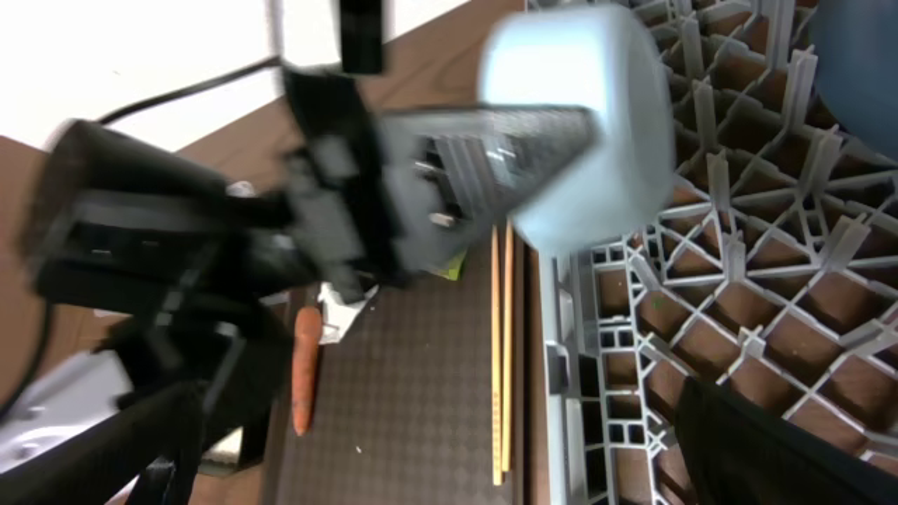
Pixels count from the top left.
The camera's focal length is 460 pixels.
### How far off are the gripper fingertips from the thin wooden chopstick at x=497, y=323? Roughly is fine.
32 cm

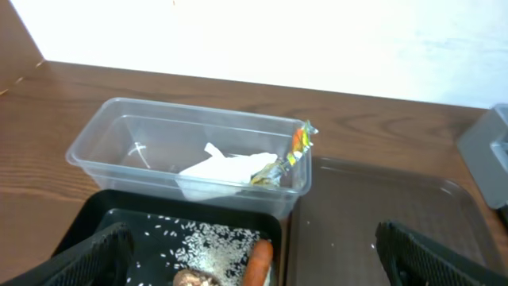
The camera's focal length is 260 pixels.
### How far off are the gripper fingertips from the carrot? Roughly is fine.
25 cm

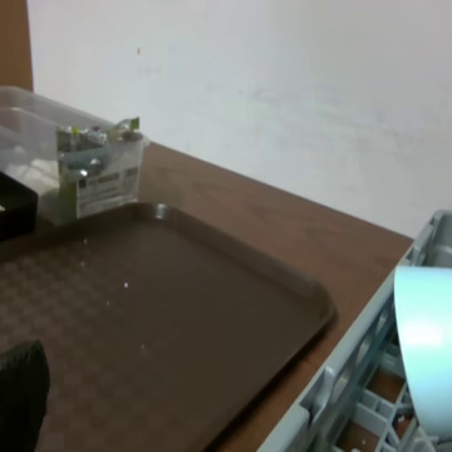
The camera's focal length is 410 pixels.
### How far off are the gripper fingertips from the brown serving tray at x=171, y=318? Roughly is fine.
29 cm

